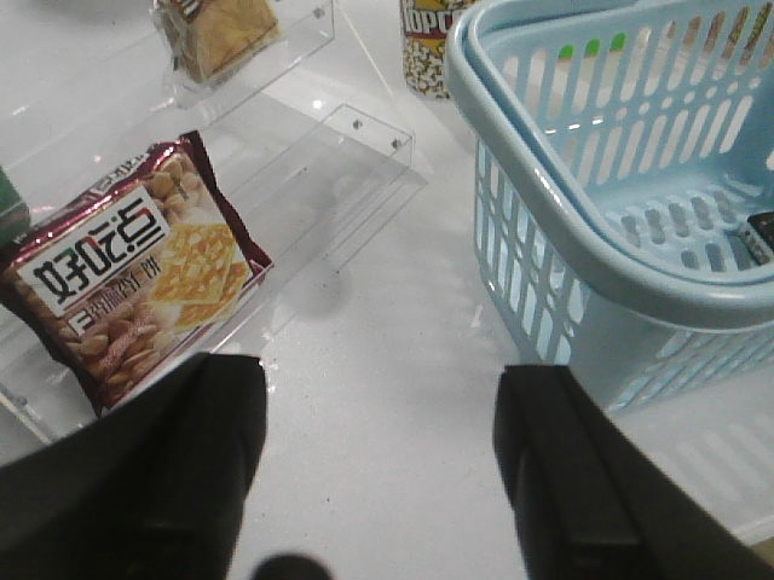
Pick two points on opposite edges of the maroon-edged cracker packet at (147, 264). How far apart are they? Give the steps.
Physical span ≈ 13.6 cm
Edges: (40, 338), (230, 207)
Span in the image = √((230 - 40)² + (338 - 207)²) = 231 px
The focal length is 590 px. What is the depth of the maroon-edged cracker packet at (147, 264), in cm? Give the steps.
Distance from the camera = focal length × physical span / span in the image = 590 × 13.6 / 231 = 34.7 cm
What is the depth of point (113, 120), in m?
0.579
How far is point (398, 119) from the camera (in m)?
0.578
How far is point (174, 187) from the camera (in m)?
0.360
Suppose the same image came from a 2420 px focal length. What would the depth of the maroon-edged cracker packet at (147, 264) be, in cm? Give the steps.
Distance from the camera = focal length × physical span / span in the image = 2420 × 13.6 / 231 = 142.5 cm
